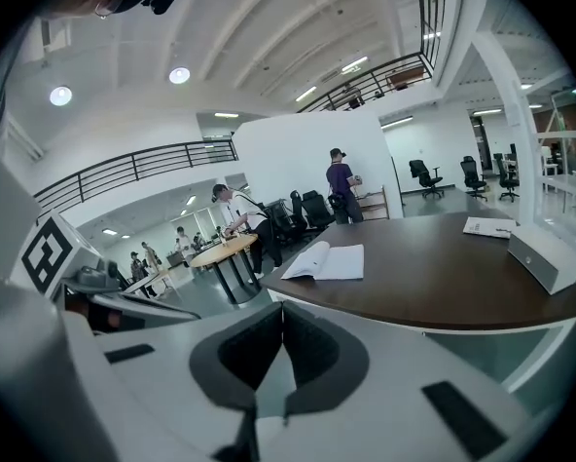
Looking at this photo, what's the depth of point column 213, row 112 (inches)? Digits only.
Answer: 151.9
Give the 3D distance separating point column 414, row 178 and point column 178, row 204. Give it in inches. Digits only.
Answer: 290.9
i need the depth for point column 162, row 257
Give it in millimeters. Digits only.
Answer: 3461
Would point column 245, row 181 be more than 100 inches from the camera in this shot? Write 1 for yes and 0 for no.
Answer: 1
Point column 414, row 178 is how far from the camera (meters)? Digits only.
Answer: 3.627
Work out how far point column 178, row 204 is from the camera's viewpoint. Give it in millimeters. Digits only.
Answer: 3954
